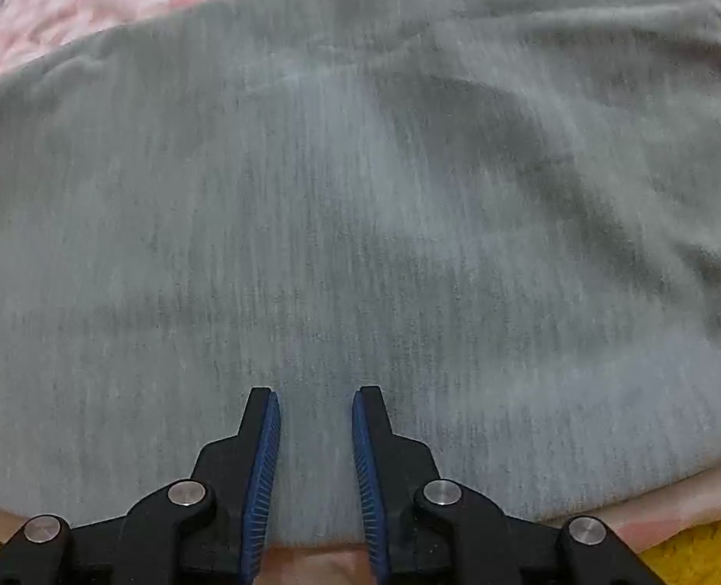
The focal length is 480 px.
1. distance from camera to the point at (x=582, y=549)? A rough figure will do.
Approximately 66 mm.
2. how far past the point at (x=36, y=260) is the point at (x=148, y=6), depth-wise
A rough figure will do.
Approximately 61 mm.
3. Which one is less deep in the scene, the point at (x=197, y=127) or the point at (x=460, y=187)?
The point at (x=460, y=187).
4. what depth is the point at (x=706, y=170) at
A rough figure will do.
Approximately 104 mm.
